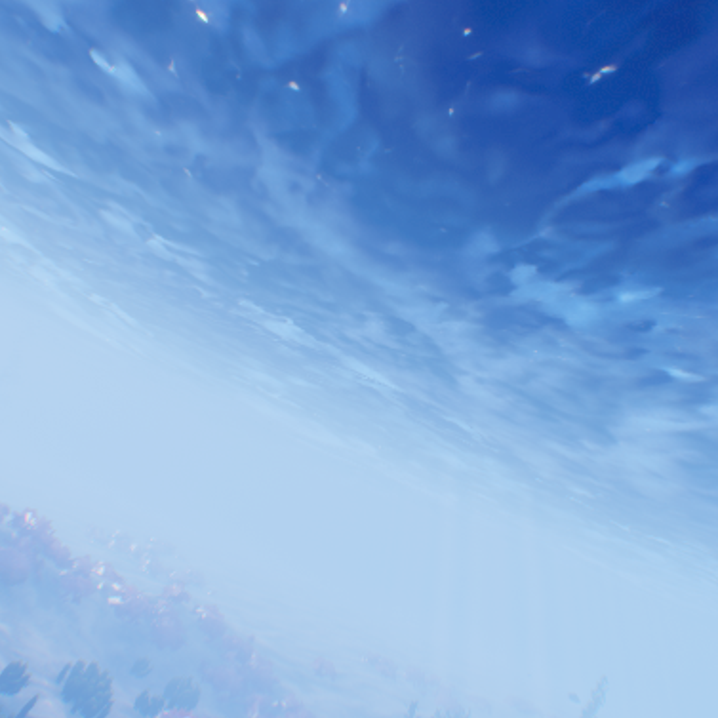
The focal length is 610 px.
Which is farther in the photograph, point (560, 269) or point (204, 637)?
point (204, 637)

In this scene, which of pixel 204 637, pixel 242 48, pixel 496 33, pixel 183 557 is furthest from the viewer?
pixel 183 557

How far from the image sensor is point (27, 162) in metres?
19.2

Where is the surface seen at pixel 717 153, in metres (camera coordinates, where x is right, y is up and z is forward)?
(4.67, 2.68, 7.55)

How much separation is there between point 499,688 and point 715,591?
19.9 meters

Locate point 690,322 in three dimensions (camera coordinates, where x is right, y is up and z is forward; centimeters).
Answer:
(661, 73, 1169)

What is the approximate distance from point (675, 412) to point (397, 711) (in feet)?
67.1

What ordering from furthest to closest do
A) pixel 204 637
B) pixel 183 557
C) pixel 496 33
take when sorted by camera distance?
pixel 183 557 → pixel 204 637 → pixel 496 33

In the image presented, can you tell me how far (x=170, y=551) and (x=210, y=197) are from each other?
33.2 m

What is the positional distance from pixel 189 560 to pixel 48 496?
11979 mm

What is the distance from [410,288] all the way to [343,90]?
701cm

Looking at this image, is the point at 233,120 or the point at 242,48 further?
the point at 233,120

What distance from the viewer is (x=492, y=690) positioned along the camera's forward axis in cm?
4237

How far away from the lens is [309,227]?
49.3 ft

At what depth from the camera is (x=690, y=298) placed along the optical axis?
10.9 m

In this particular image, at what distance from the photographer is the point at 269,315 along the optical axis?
2443 cm

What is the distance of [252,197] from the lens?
48.4 ft

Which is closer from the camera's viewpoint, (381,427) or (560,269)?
(560,269)

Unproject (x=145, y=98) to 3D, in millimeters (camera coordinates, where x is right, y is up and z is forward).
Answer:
(-4261, 5291, 12454)

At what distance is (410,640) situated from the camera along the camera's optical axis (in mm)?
49266

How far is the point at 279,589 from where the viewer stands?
157 feet

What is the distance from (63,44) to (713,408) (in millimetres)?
16723

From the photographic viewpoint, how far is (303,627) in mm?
37360
